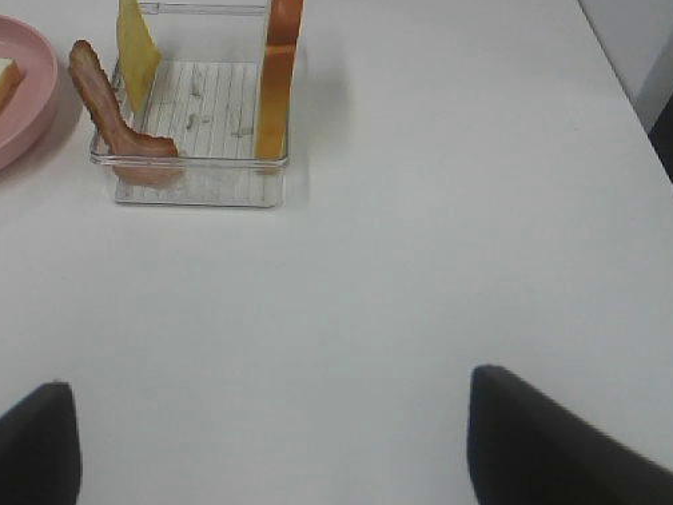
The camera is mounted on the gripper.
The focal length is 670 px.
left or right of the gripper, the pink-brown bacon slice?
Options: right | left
left

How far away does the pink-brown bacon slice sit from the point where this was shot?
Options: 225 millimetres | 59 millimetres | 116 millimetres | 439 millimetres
439 millimetres

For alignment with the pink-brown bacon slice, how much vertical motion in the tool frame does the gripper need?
Up: 17 millimetres

